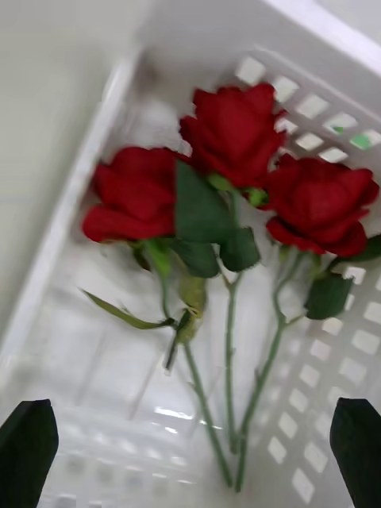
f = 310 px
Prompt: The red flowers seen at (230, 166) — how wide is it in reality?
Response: 6.1 centimetres

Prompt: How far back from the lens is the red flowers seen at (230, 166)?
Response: 20.2 centimetres

